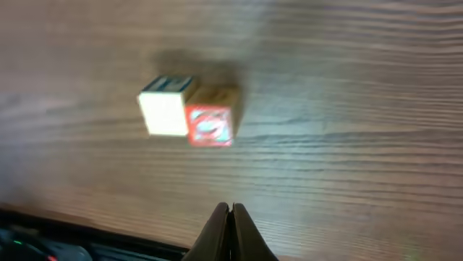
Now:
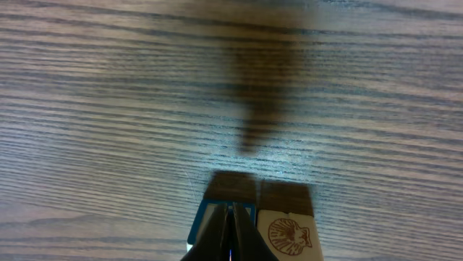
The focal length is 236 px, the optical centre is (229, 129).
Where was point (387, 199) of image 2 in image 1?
[289, 64]
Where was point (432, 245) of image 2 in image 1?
[329, 105]
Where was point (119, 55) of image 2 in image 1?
out of view
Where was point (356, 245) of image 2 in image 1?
[275, 111]
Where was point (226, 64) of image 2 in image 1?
out of view
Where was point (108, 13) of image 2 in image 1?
out of view
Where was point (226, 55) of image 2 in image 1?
out of view
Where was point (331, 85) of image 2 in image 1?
out of view
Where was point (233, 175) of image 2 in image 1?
[177, 53]
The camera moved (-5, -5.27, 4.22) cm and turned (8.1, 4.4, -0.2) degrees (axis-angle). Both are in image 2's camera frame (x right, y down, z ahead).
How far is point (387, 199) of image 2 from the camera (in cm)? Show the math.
Same point in image 1: (289, 64)
Lens distortion: small
Without the rotation = (289, 64) rotated by (-8.1, -4.4, 0.2) degrees = (269, 100)
Parallax in x = 269 - 387 = -118 px
Pixels from centre = 269 - 229 = 40 px
Depth = (focal length * move right - pixels from centre * move ahead) / parallax = (236 * (-5) - 40 * 4.22) / (-118) = (-1180 - 168.8) / (-118) = -1348.8 / (-118) = 11.4 cm
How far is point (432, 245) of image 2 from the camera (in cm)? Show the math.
Same point in image 1: (329, 105)
Lens distortion: small
Without the rotation = (329, 105) rotated by (-8.1, -4.4, 0.2) degrees = (308, 139)
Parallax in x = 308 - 432 = -124 px
Pixels from centre = 308 - 229 = 79 px
Depth = (focal length * move right - pixels from centre * move ahead) / parallax = (236 * (-5) - 79 * 4.22) / (-124) = (-1180 - 333.38) / (-124) = -1513.38 / (-124) = 12.2 cm
